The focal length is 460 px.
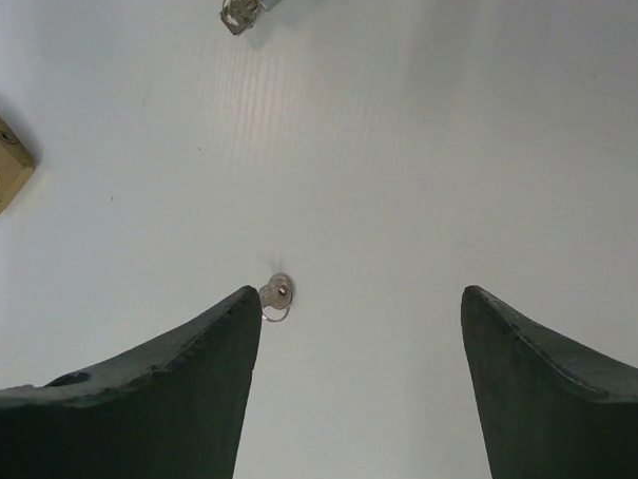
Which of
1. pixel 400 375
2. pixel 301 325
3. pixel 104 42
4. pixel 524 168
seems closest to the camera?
pixel 524 168

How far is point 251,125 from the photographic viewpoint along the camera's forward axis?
0.937 feet

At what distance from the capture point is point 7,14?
0.365 meters

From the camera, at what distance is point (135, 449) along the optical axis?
72mm

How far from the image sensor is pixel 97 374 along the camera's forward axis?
0.085m

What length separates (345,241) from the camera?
261 millimetres

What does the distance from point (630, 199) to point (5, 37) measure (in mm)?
440

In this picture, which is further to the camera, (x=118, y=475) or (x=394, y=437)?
(x=394, y=437)

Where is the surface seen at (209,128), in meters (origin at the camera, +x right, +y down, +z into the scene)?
(-0.069, -0.071, 0.297)

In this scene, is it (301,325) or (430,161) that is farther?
(301,325)

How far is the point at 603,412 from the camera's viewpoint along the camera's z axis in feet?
0.186

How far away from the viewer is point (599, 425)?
5.8 cm

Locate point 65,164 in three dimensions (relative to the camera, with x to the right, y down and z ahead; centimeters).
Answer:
(-17.9, -5.4, 33.9)

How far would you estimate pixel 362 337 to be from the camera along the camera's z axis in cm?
25.6

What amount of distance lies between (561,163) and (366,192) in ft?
0.340

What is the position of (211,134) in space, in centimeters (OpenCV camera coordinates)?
(-6.7, -6.7, 29.6)

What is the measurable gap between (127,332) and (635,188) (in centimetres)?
31.5

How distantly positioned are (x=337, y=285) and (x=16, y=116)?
0.281 m

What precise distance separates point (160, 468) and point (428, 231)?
191 mm

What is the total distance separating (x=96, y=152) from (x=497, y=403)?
0.314 meters

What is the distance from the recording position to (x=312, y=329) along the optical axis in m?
0.267

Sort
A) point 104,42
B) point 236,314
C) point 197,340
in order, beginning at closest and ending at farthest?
point 197,340 → point 236,314 → point 104,42
